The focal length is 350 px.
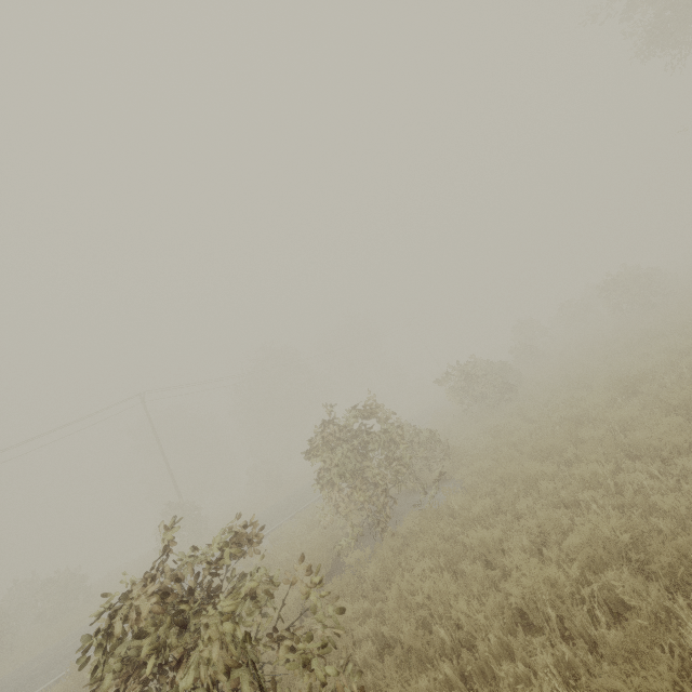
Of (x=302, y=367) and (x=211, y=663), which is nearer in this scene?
(x=211, y=663)

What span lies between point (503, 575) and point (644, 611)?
2604 millimetres

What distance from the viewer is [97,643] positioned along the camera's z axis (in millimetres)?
3330

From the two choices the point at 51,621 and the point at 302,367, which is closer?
the point at 51,621

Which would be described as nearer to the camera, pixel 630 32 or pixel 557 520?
pixel 557 520

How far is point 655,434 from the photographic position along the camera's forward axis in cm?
637

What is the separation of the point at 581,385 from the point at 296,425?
32.9 metres

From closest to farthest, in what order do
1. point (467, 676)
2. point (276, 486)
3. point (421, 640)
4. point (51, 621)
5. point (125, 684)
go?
point (125, 684) → point (467, 676) → point (421, 640) → point (51, 621) → point (276, 486)

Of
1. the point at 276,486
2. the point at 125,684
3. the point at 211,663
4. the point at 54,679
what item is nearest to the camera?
the point at 211,663

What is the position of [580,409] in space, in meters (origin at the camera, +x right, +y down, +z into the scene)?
(6.81, 1.84, 10.06)

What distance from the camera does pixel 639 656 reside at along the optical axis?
3062mm

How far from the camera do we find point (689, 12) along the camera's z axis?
1526 cm

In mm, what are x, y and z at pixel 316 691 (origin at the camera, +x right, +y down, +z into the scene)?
(-410, 4758, 4766)

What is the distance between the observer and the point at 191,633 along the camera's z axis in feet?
11.8

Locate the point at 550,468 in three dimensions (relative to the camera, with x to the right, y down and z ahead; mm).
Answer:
(4099, 2455, 6922)

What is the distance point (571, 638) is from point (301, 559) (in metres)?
3.29

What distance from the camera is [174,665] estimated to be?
11.2ft
